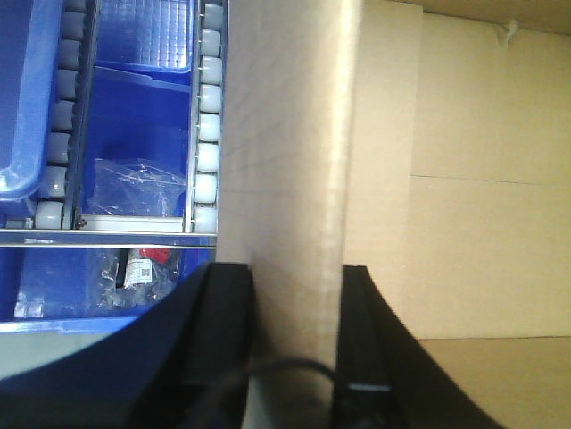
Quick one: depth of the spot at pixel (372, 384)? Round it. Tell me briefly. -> Its depth is about 0.07 metres.
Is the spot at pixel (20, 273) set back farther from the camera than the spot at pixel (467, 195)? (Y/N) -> Y
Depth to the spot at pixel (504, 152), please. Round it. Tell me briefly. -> Roughly 0.37 metres.
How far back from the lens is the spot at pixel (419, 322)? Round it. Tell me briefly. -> I'd say 0.35 metres.
